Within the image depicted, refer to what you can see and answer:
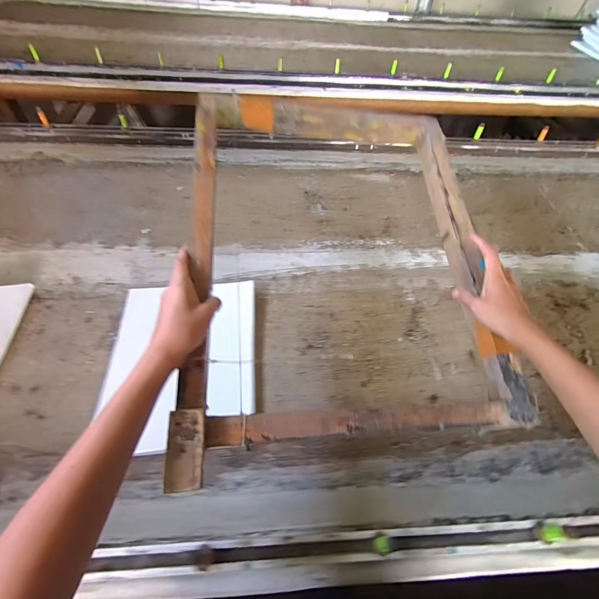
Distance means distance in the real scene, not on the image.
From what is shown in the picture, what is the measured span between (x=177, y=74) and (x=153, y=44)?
427mm

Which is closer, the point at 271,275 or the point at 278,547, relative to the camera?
the point at 278,547

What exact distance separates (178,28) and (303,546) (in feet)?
6.292

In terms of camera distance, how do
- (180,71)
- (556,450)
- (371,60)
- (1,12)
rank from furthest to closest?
1. (1,12)
2. (371,60)
3. (180,71)
4. (556,450)

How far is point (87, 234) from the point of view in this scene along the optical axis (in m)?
0.679

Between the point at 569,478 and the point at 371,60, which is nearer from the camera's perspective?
the point at 569,478

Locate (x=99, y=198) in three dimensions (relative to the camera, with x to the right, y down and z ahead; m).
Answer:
(-0.443, -0.224, 0.743)

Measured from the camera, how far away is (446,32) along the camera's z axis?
1.616 meters

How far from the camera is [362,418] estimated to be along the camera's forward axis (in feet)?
1.153

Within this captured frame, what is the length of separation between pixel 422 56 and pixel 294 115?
1.207m

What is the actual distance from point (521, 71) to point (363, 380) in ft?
5.330

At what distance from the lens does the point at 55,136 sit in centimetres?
85.2

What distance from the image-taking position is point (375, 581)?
0.376 metres

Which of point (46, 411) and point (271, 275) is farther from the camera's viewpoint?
point (271, 275)

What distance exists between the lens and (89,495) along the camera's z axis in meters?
0.258

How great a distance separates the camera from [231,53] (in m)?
1.306

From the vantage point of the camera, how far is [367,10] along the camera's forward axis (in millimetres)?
1649

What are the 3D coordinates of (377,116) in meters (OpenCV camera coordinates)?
(0.131, -0.306, 0.559)

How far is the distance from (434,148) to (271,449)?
53.0 cm

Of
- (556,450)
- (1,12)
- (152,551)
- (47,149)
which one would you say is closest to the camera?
(152,551)

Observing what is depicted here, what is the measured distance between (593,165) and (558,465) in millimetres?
890

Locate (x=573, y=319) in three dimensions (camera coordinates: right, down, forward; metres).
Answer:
(0.498, 0.036, 0.609)

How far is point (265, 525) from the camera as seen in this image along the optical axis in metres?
0.405
